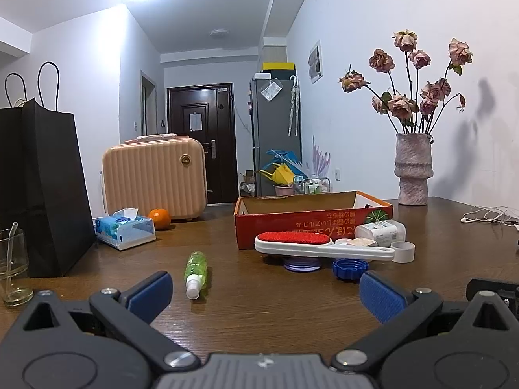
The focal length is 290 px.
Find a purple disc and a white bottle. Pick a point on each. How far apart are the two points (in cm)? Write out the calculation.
Purple disc: pixel (302, 264), depth ≈ 46.5 cm
White bottle: pixel (381, 232), depth ≈ 50.8 cm
Offset in the image plane ≈ 15.8 cm
Depth offset = 50.8 - 46.5 = 4.3 cm
Total distance = √(offset in the image plane² + depth offset²) = √(15.8² + 4.3²) = 16.4 cm
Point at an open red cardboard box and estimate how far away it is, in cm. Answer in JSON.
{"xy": [300, 220], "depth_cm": 56.3}
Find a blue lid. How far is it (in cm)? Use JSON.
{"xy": [349, 270], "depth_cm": 40.0}
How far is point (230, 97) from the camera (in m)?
4.834
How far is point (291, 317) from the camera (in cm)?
32.4
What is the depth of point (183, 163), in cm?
78.6
